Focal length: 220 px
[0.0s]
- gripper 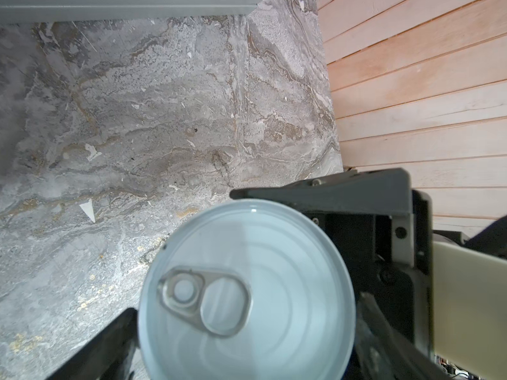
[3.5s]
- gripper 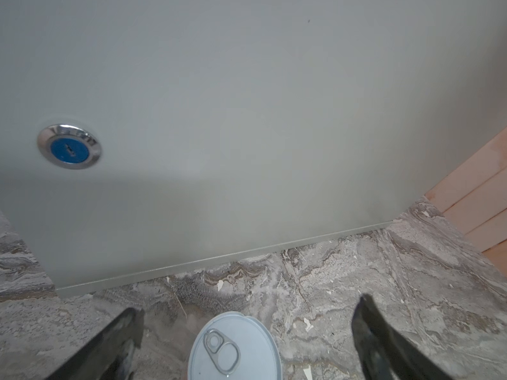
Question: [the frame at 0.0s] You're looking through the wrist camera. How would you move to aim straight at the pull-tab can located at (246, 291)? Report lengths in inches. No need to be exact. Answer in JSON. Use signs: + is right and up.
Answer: {"right_in": 0, "up_in": 1}

